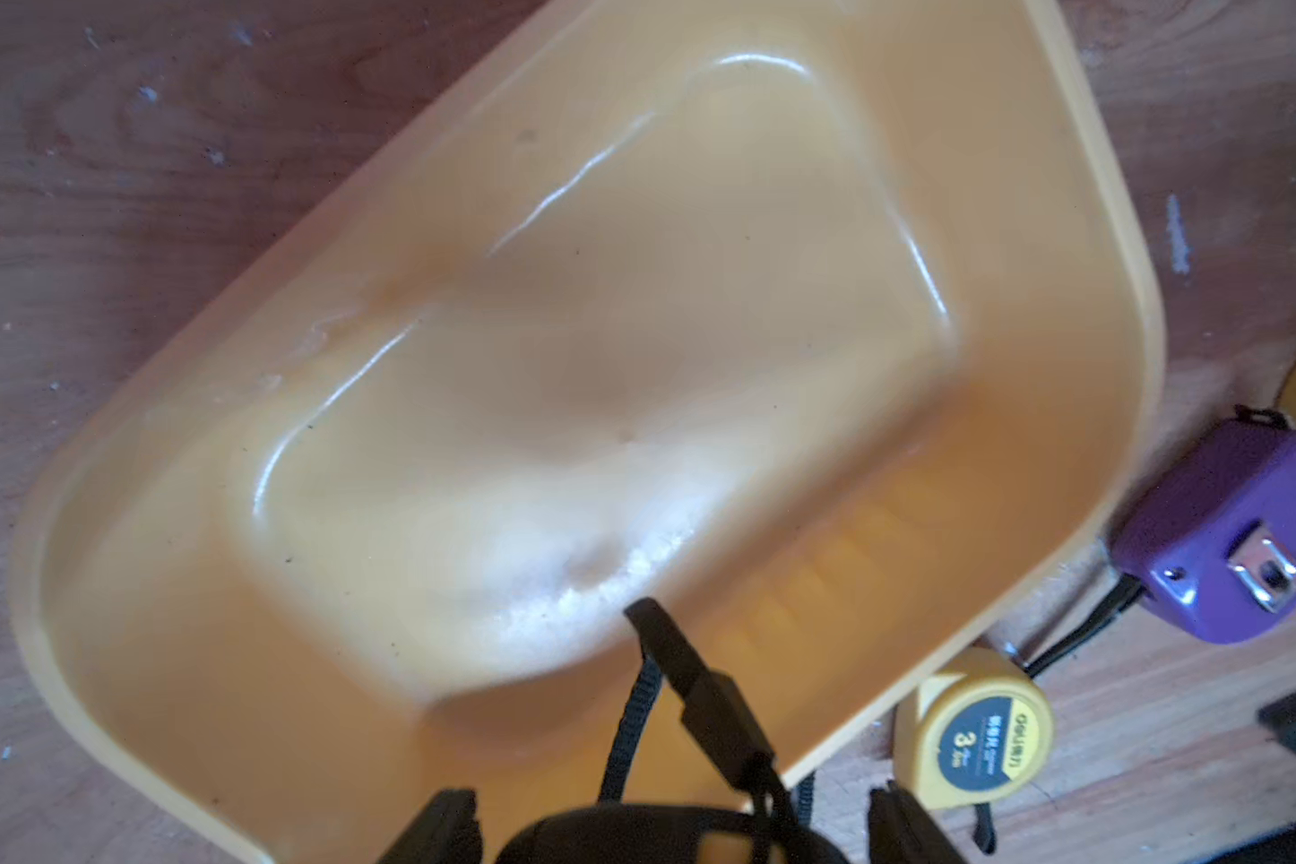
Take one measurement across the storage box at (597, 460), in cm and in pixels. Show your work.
Actual size ≈ 24.5 cm
Opposite edges: (176, 817), (1075, 56)
Apparent size = sqrt((1075 - 176)^2 + (817 - 56)^2) = 1178 px
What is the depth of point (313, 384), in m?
0.174
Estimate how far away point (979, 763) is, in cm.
23.2
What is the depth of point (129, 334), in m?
0.163
